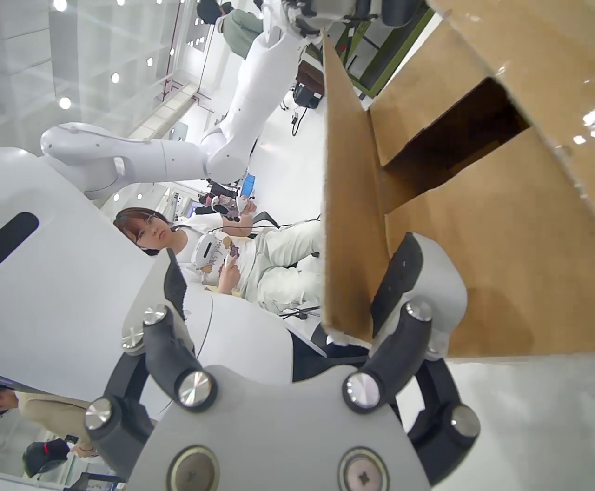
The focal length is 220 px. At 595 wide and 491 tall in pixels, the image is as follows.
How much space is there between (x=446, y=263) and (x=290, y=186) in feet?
9.34

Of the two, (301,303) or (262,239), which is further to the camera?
(262,239)

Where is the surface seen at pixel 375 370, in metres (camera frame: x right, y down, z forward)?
(0.024, 0.038, 0.061)

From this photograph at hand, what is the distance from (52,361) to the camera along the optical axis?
23.0 cm

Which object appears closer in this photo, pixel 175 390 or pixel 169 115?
pixel 175 390

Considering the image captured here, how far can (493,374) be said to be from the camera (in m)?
0.21

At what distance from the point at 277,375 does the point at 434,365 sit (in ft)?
1.21

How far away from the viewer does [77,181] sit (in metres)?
0.38

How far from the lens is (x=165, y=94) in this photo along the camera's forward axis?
5.79m

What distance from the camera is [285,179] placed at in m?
3.06

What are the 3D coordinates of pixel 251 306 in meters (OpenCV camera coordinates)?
(-0.076, 0.138, 0.435)

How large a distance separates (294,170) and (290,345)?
2682mm

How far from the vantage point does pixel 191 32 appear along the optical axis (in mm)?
5089

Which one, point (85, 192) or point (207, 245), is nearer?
point (85, 192)

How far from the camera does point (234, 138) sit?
1.529 feet

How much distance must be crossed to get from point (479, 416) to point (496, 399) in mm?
28

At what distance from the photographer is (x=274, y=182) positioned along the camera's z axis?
3.50 m

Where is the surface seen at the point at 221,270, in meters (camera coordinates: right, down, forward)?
(-0.329, 0.166, 1.063)

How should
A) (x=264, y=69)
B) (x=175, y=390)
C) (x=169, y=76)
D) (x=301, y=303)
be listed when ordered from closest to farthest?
(x=175, y=390) < (x=264, y=69) < (x=301, y=303) < (x=169, y=76)

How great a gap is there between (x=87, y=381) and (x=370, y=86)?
1911 mm

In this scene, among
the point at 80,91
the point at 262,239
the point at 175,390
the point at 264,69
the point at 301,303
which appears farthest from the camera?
the point at 80,91

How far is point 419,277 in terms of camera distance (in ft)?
0.25

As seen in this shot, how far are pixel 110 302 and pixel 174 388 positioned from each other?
0.30m
